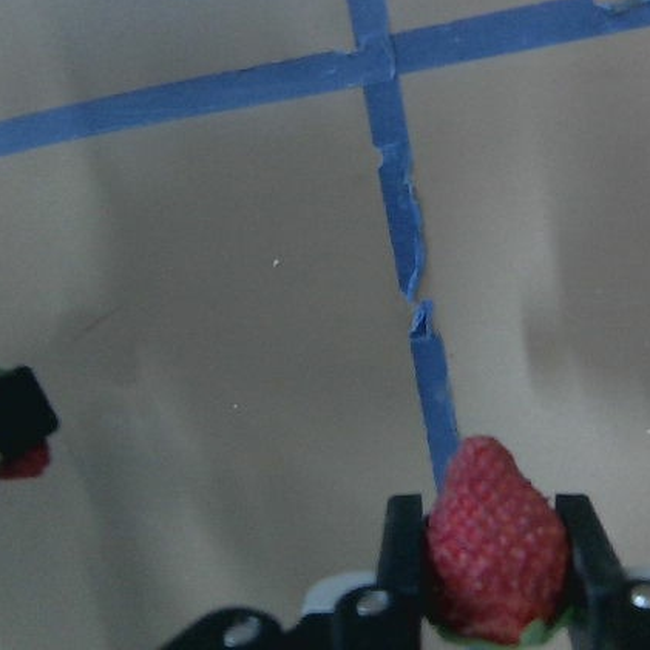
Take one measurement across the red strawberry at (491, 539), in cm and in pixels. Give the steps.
True size ≈ 2.7 cm
Edge pixels: (428, 529), (568, 552)
Apparent size = √((568 - 428)² + (552 - 529)²) = 142 px
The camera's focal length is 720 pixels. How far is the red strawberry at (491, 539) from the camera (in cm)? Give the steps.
Depth = focal length · true size / apparent size = 720 · 2.7 / 142 = 13.7 cm
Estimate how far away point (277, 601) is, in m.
0.235
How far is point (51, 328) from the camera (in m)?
0.231
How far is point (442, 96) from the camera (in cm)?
17.8
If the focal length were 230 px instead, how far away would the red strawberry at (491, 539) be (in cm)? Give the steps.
Depth = focal length · true size / apparent size = 230 · 2.7 / 142 = 4.4 cm
